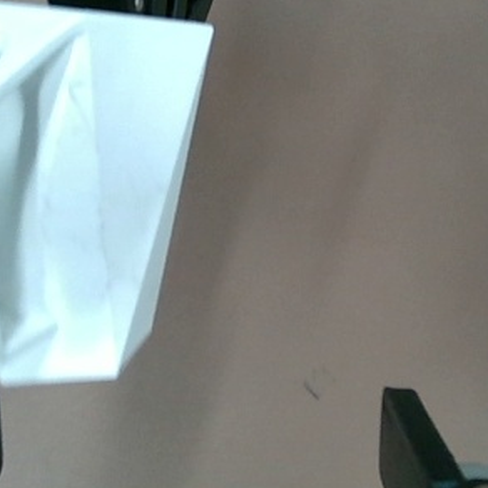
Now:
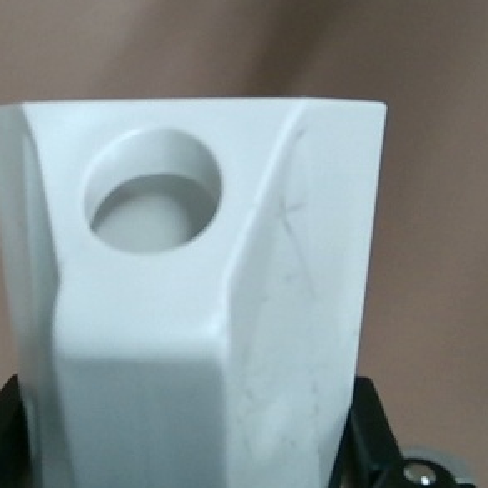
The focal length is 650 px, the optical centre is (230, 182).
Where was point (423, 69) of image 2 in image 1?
[345, 76]
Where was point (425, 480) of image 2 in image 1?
on the gripper
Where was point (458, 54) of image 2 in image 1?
[380, 49]
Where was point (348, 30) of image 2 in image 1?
[258, 61]
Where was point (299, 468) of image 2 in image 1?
moved
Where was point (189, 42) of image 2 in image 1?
hidden
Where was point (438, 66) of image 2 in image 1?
[361, 68]
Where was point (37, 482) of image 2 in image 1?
on the gripper
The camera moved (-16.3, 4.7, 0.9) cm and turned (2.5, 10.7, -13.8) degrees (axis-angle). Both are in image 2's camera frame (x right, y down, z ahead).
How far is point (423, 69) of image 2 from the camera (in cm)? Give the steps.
Match in image 1: (345, 76)
Lens distortion: small
Corrected for the turn = (345, 76) rotated by (-2.5, -10.7, 13.8) degrees = (241, 122)
Shift in x = 241 - 423 = -182 px
Pixels from centre = 241 - 230 = 11 px
Depth = (focal length * move right - pixels from centre * move ahead) / shift = (650 * (-16.3) - 11 * 0.9) / (-182) = (-10595 - 9.9) / (-182) = -10604.9 / (-182) = 58.3 cm
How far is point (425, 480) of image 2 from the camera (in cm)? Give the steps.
Match in image 1: it moves with the camera, so can't triangulate
Estimated depth ~ 10.9 cm
